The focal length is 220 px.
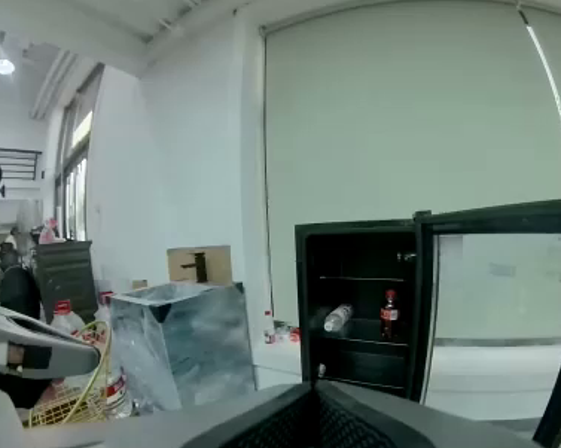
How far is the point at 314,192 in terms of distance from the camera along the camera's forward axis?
52.85 inches

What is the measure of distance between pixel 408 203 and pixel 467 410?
3.814 ft

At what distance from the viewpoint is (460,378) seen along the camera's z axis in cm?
72.6

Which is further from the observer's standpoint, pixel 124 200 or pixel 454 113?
pixel 124 200

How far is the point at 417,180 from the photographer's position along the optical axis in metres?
1.09

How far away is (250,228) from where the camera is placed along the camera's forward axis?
1344 mm

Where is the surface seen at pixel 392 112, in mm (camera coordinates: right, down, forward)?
(598, -648, 1159)

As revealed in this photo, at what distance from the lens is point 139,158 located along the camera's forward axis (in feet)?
6.22

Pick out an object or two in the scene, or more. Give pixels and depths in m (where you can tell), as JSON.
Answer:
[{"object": "clear bottle", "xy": [337, 320]}, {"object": "soda bottle", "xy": [389, 314], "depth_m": 0.664}]

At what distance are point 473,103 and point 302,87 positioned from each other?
1007 mm

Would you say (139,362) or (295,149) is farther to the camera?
(295,149)

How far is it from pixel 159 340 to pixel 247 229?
742mm

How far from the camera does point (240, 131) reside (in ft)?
4.37

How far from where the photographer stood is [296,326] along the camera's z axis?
53.87 inches

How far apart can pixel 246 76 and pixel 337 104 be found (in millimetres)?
603

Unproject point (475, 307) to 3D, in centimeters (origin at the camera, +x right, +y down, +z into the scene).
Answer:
(102.9, 39.8, 88.5)

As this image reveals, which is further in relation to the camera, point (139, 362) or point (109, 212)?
point (109, 212)

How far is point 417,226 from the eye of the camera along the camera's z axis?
20.20 inches
